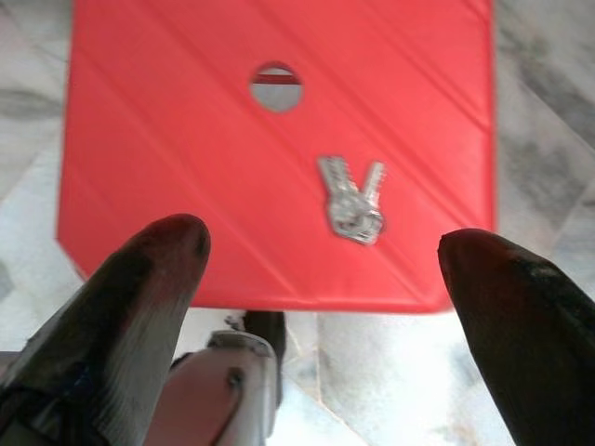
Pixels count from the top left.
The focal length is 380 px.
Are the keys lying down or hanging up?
The keys are lying down.
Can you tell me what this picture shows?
A small bunch of silver keys lies on a red surface with a round hole, above a marble-patterned floor, with two dark gripper fingers reaching in from the sides.
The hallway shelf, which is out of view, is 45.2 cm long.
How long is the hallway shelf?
The hallway shelf is 45.2 cm long.
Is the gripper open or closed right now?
It's open.
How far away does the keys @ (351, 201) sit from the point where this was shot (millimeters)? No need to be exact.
about 216 millimetres
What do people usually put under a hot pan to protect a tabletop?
A trivet
